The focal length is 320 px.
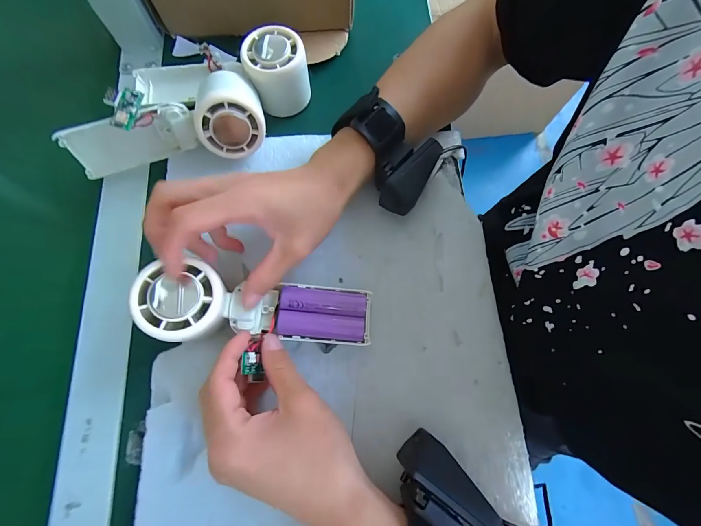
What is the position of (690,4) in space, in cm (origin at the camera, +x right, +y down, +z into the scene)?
(17.4, -13.3, 16.5)

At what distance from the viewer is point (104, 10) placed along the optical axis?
1.004 feet

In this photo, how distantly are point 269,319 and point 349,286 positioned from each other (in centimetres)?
7.2

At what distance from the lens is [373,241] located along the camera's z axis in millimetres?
287

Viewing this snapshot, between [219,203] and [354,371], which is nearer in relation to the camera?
[219,203]

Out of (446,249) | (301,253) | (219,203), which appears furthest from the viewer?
(446,249)

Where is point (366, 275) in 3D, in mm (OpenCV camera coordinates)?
(14, 11, 280)

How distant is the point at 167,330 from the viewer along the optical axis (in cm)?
20.5

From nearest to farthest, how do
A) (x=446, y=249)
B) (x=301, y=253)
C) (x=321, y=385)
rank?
(x=301, y=253) → (x=321, y=385) → (x=446, y=249)

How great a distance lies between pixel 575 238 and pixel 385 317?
153 millimetres

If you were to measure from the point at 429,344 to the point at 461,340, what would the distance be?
27 mm

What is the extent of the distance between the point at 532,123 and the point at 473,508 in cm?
132.4

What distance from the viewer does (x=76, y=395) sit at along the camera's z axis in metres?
0.247

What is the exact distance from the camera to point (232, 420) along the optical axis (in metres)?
0.180

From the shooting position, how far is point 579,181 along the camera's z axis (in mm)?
223

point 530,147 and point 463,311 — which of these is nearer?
point 463,311

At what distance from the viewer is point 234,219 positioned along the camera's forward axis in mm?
199

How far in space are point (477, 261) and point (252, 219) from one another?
7.51 inches

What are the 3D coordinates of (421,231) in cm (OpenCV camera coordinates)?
(6.3, -2.9, 28.9)

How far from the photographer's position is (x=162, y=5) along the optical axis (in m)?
0.319

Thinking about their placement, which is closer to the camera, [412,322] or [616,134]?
[616,134]

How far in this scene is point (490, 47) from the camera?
0.286 metres

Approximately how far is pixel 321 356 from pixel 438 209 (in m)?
0.164
